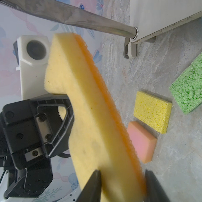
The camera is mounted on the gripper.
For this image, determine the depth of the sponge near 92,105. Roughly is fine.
9 centimeters.

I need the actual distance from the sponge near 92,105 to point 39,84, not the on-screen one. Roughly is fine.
14 centimeters.

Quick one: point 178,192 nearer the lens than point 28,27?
Yes.

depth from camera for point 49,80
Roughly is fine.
14 centimeters.

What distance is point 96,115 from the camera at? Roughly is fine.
9 centimeters.

